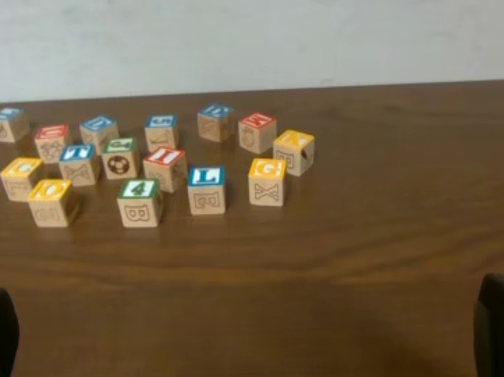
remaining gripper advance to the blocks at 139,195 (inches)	10.0
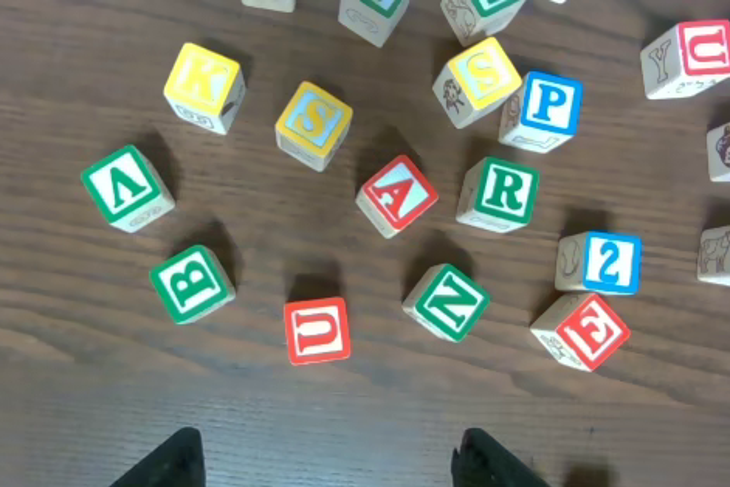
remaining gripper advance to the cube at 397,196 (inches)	6.9
